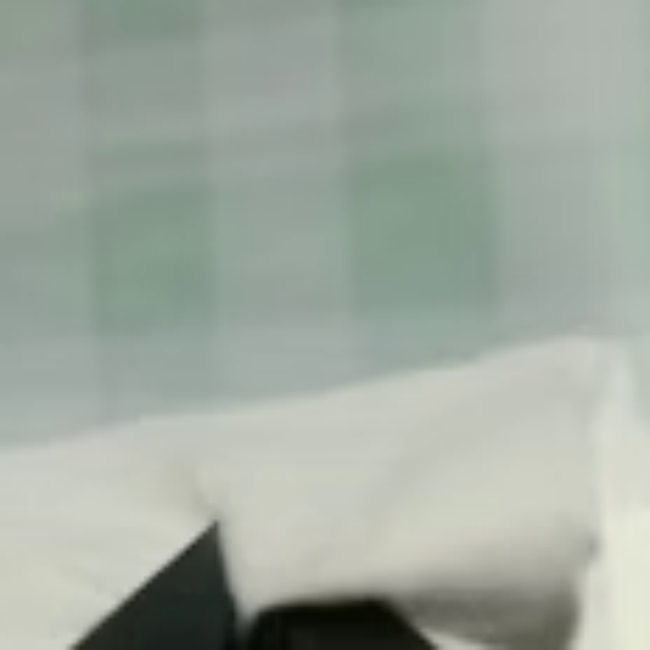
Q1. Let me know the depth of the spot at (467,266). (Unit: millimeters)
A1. 341 mm.

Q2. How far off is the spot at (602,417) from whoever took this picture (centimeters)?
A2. 33 cm.

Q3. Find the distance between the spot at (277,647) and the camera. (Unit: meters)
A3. 0.16 m.

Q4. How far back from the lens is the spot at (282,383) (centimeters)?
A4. 36 cm.

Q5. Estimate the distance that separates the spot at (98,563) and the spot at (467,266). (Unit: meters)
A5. 0.14 m.

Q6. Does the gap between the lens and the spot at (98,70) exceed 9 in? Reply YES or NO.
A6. YES.

